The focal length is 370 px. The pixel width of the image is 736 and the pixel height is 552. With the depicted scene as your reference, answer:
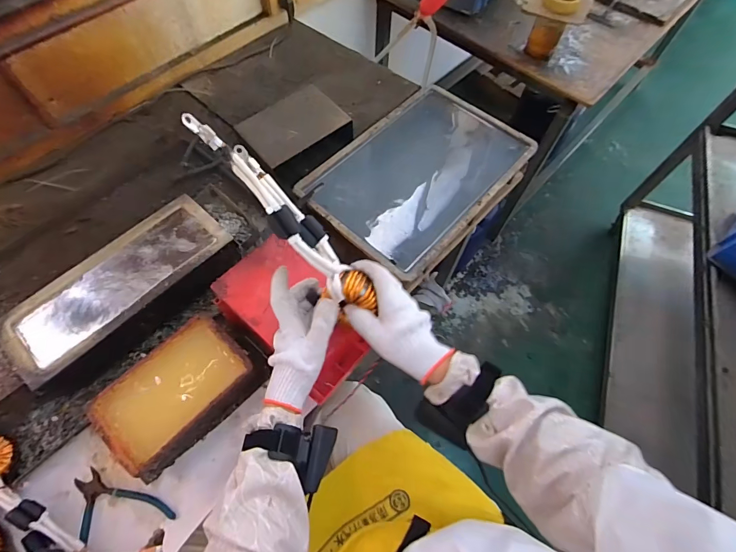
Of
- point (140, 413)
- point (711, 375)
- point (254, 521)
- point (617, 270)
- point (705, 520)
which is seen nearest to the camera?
point (705, 520)

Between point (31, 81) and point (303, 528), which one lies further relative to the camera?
point (31, 81)

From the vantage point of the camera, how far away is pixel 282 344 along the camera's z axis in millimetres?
448

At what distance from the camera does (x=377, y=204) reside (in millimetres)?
1088

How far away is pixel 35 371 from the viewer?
1.694ft

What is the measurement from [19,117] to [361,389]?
2.954ft

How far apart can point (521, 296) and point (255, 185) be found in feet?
4.891

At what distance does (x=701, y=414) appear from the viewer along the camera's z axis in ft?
2.761

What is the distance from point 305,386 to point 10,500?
0.432 metres

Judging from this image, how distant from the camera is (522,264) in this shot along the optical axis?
166.4 centimetres

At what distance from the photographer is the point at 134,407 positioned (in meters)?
0.521

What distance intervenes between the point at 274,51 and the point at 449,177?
1.954ft

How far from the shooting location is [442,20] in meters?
1.128

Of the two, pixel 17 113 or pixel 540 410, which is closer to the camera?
pixel 540 410

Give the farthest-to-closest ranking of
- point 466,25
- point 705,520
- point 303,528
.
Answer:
point 466,25 > point 303,528 > point 705,520

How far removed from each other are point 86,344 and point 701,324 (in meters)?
1.365

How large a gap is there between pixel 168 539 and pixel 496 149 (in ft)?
3.053

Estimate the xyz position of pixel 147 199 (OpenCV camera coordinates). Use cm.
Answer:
(-45.9, -16.0, 76.7)

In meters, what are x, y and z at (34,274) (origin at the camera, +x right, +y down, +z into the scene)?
(-0.620, -0.003, 0.685)

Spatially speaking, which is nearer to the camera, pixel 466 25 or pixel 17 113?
pixel 17 113

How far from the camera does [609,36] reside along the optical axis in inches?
43.39

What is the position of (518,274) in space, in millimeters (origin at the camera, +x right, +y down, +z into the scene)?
(672, -8, 1650)

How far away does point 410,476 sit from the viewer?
534 millimetres
